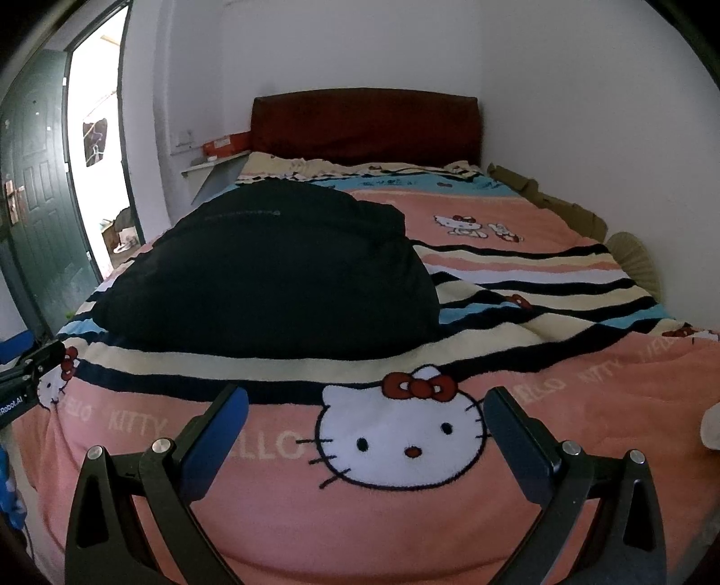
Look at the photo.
The z-distance from the camera to the spot at pixel [476, 514] is 14.9 cm.
By my estimate, the spot at pixel [571, 143] is 68.3 cm from the camera.
Seen from the camera, the spot at pixel [227, 120] lies at a depth of 141.3 cm.
The distance from the camera to the spot at pixel [520, 328] is 33.8 cm.
Relative to the spot at pixel [224, 507], the spot at pixel [202, 323] is further back by 13.8 cm.
The Euclidean distance from the spot at pixel [227, 120] to the spot at pixel [224, 507] measures 209.5 cm.
Seen from the camera, the spot at pixel [213, 514] lies at a depth of 14.5 cm.
